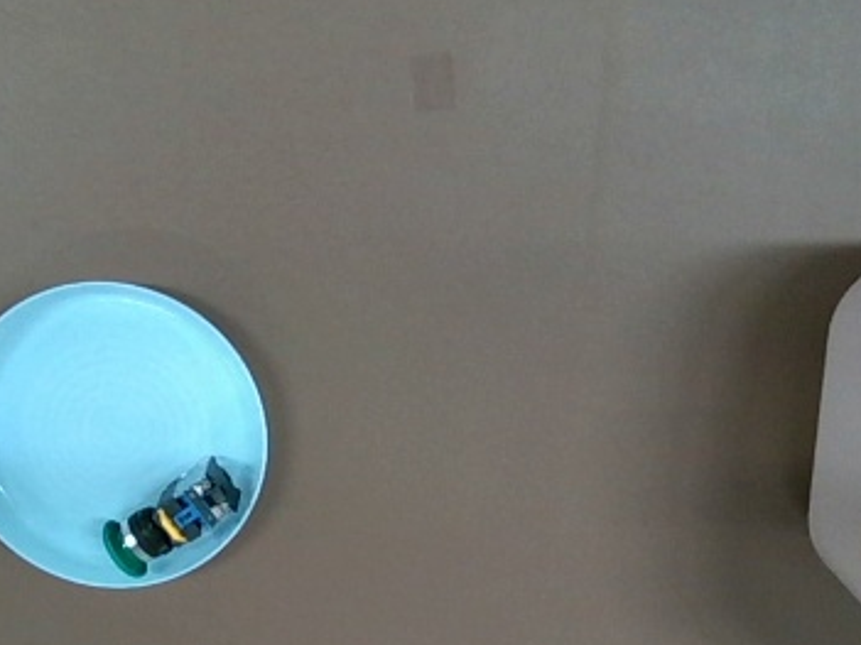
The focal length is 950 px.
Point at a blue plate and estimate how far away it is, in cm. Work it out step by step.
Position in the image: (96, 388)
Edge pixels: (109, 283), (109, 587)
Span in the image = 587 - 283 = 304 px
Actual span: about 18.2 cm
Depth = focal length * actual span / span in the image = 950 * 18.2 / 304 = 56.9 cm
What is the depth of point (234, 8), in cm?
51.3
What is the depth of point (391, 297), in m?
0.547
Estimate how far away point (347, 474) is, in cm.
57.2
